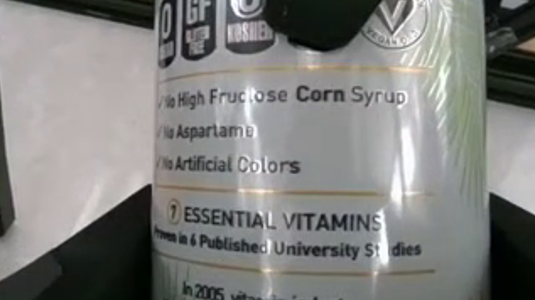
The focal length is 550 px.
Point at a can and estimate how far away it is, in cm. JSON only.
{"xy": [319, 231], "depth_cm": 7.0}
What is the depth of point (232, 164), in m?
0.074
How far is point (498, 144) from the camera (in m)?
0.366
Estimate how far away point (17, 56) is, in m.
0.369
